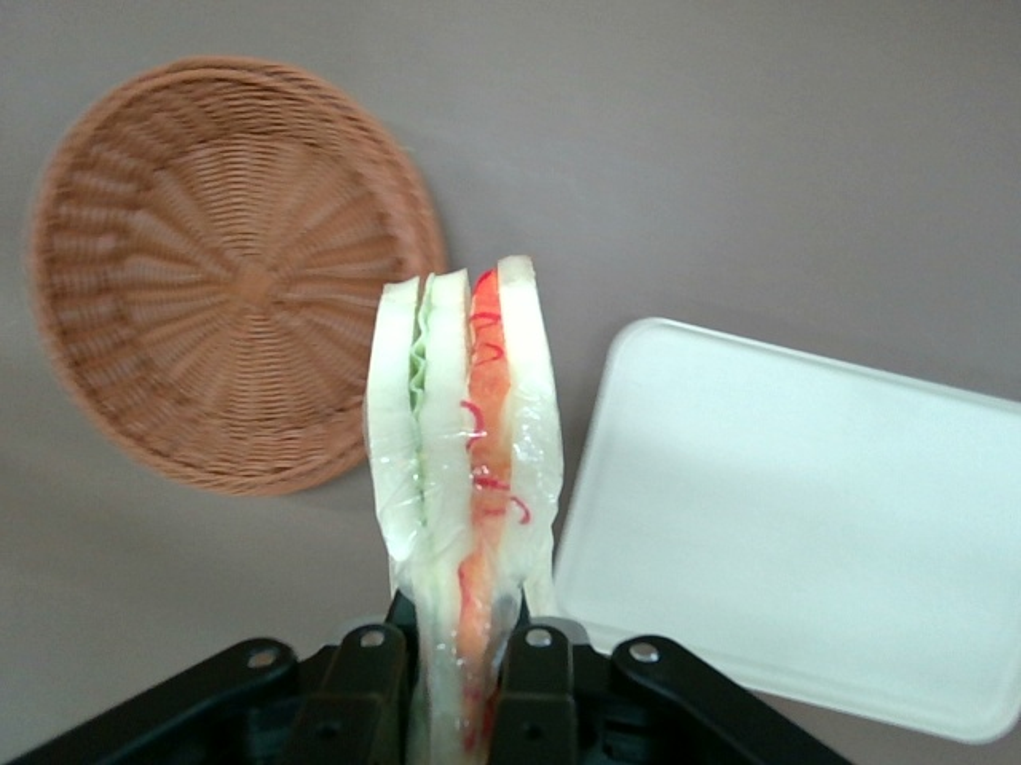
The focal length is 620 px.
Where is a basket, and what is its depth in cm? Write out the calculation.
Pixel: (228, 211)
Edges: (142, 462), (308, 73)
Size in the image = √((308 - 142)² + (462 - 73)²) = 423 px
Actual size ≈ 29.1 cm
Depth = focal length × actual size / size in the image = 620 × 29.1 / 423 = 42.7 cm
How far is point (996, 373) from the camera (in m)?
0.450
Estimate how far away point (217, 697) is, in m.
0.098
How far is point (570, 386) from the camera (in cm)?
47.0
